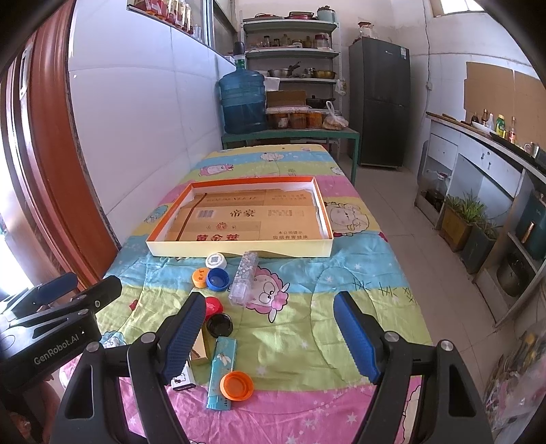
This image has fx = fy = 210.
Q: Is it the orange lid at (236,385) or the orange cap at (200,277) that's farther from the camera?
A: orange cap
Q: What is the distance between the blue cap at (217,278) and the orange lid at (236,385), measured point to point in inches? Just the number.
A: 5.7
Q: When you look at this picture and think about how far things are from the camera, which would you say is nearer, the white cap at (216,260) or the black cap at (219,324)?
A: black cap
